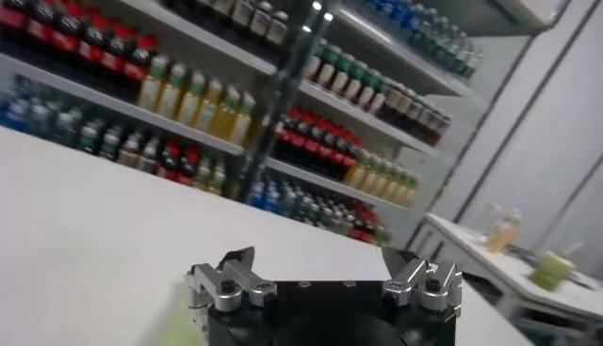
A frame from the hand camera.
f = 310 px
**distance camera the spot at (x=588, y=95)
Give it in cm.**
Its depth is about 266.6 cm.

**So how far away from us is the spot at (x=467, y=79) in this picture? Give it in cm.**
Approximately 160.3 cm.

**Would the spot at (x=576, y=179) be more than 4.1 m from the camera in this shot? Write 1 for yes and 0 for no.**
0

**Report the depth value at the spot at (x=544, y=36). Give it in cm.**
It's 238.9 cm away.

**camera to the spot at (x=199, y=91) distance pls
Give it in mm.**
Somewhere near 1206 mm.

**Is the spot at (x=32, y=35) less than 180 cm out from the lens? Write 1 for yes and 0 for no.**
1

